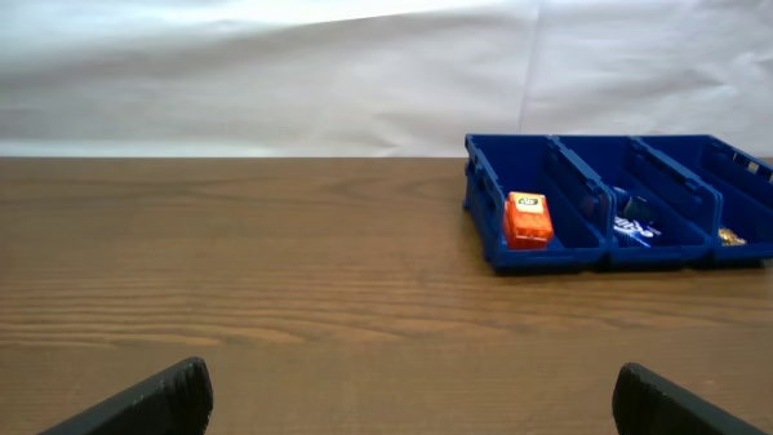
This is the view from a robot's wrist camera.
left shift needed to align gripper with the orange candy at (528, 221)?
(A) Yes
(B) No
B
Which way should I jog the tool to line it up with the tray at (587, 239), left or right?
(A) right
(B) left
A
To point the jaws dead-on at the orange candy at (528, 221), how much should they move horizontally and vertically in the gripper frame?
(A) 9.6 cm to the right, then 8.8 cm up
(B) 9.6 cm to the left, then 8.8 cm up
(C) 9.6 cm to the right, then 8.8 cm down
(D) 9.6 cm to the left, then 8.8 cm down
C
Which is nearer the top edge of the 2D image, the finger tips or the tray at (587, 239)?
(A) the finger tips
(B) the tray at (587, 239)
B
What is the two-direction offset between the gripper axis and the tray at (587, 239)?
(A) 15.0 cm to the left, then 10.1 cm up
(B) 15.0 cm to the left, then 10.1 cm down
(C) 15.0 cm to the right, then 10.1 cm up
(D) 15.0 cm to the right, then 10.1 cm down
D
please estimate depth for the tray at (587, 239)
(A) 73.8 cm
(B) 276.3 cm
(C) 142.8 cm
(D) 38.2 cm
D
